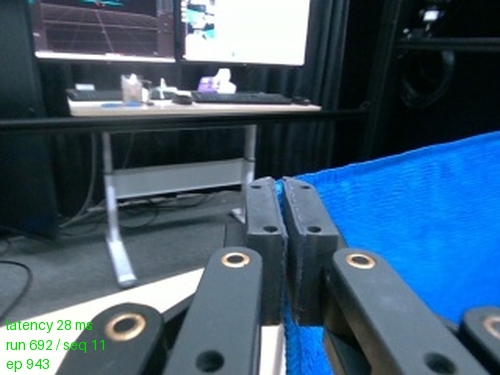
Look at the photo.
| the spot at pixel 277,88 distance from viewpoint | 2.2 meters |
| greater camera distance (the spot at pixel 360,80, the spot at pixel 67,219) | the spot at pixel 67,219 |
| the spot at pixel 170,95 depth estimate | 1.4 meters |
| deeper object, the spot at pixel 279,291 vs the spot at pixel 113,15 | the spot at pixel 113,15 |
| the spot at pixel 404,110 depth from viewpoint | 1.5 meters |
